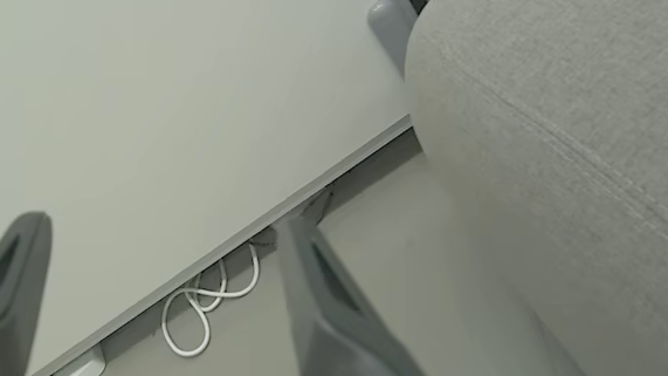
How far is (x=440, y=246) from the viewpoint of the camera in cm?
76.6

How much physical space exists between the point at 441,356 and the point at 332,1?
0.433 meters

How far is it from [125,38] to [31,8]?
0.117m

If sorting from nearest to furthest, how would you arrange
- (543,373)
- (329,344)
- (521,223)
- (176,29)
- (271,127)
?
1. (329,344)
2. (521,223)
3. (543,373)
4. (176,29)
5. (271,127)

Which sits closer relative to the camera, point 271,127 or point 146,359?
point 271,127

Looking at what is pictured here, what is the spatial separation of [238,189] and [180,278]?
0.570ft

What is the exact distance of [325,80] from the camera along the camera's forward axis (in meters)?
0.782

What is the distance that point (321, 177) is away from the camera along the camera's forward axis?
0.855 meters

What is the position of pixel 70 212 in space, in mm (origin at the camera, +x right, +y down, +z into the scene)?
(-367, 35, 746)

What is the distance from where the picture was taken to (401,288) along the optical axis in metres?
0.743

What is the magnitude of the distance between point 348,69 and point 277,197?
20.5cm

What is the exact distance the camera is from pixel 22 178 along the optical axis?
0.698m

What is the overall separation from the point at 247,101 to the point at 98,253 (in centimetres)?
31.6

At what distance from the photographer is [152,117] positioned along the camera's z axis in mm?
722

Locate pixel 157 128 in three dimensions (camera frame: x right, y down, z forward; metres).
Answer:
(-0.231, -0.080, 0.731)

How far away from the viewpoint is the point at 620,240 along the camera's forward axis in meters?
0.276

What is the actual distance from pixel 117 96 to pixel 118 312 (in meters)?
0.364

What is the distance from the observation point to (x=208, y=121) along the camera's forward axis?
0.752 m

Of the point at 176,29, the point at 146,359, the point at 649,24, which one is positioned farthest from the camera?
the point at 146,359

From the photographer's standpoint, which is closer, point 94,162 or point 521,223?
point 521,223

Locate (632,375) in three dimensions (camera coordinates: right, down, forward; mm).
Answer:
(134, 87, 301)

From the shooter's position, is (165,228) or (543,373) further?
(165,228)

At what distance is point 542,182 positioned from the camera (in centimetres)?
32.2
